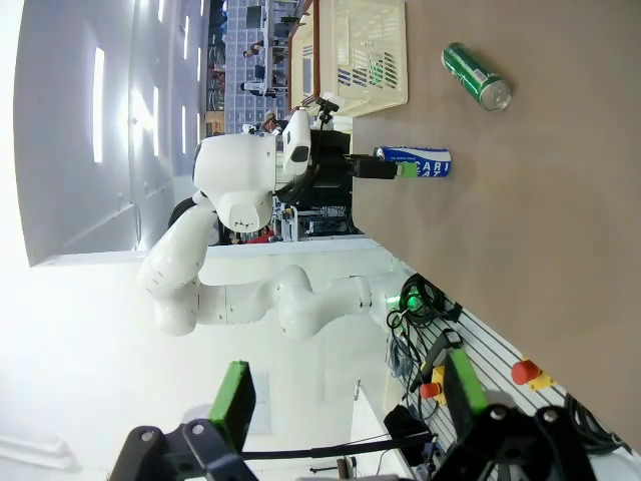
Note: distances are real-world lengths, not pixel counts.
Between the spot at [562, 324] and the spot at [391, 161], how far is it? Around 338 mm.
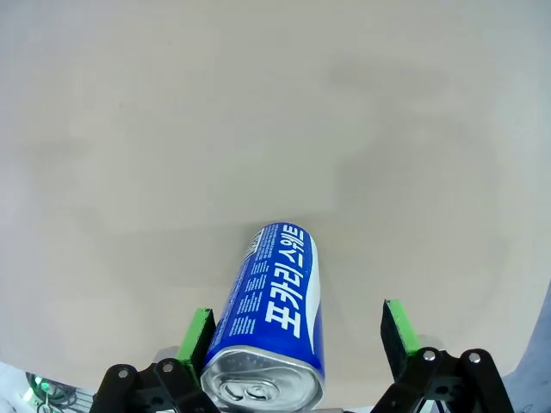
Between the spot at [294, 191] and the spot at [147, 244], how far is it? Around 128 mm.
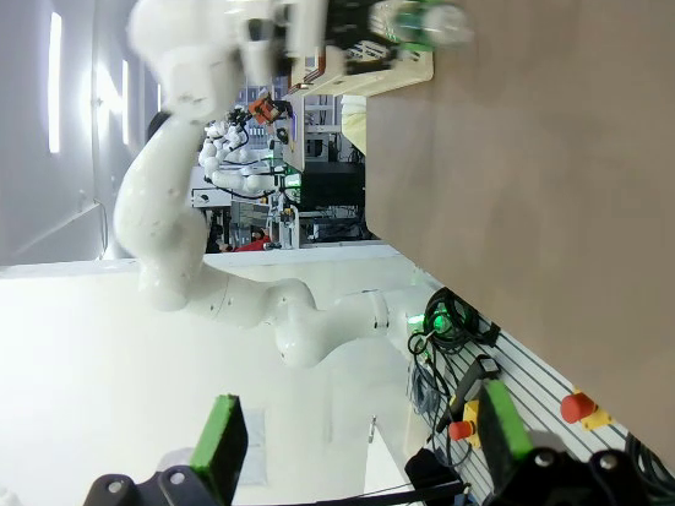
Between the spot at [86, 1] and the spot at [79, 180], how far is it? Around 1277 mm.
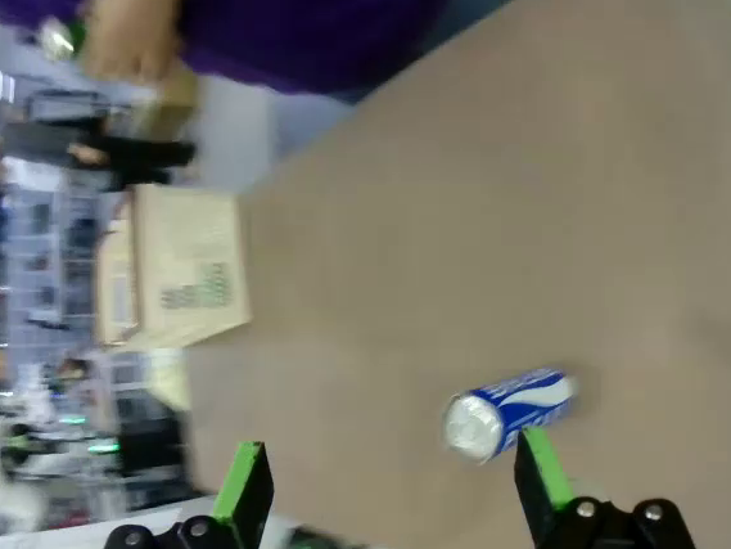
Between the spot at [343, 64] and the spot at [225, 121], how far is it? Around 2695 mm.
